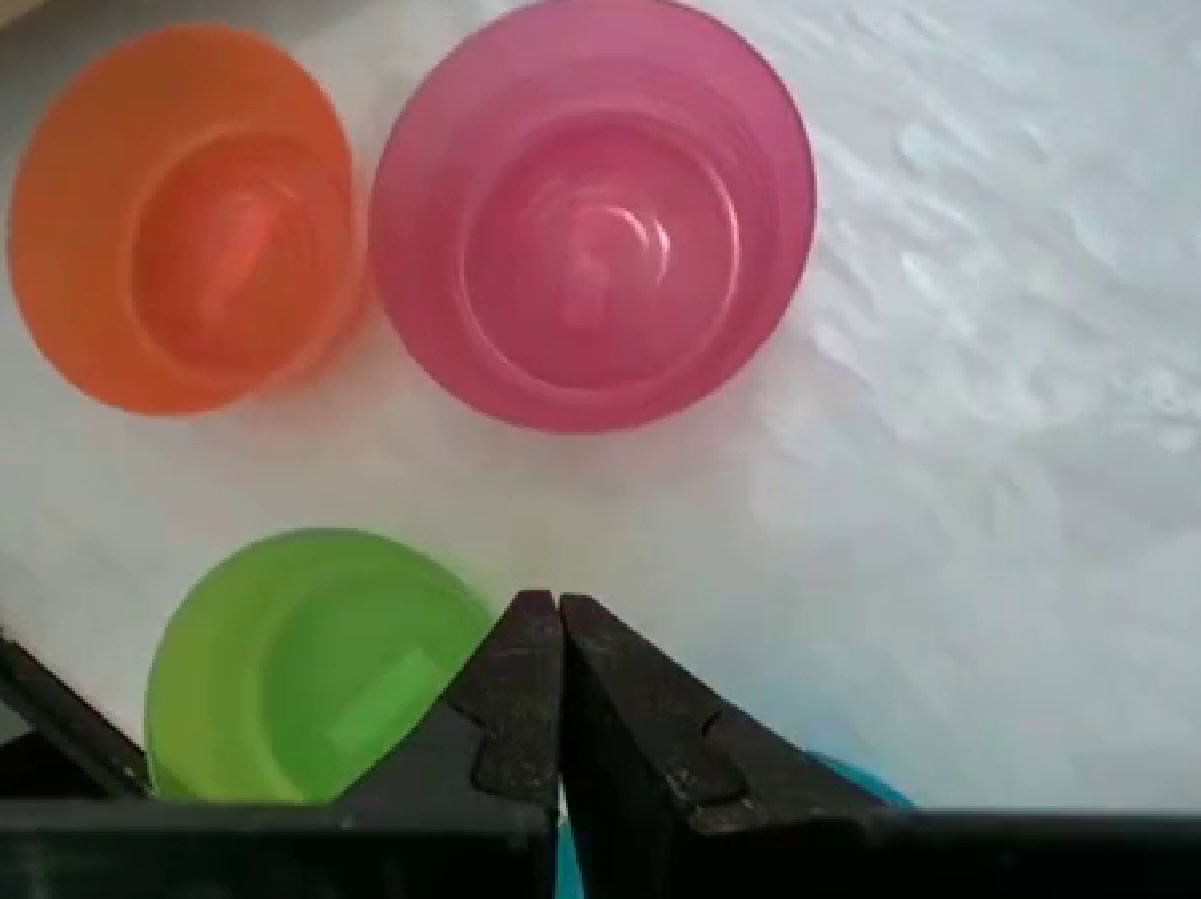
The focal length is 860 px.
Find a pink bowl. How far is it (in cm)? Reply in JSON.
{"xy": [591, 209], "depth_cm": 28.6}
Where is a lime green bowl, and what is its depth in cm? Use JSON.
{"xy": [324, 633], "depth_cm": 30.1}
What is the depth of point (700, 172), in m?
0.276
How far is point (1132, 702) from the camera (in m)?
0.251
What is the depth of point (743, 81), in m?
0.260
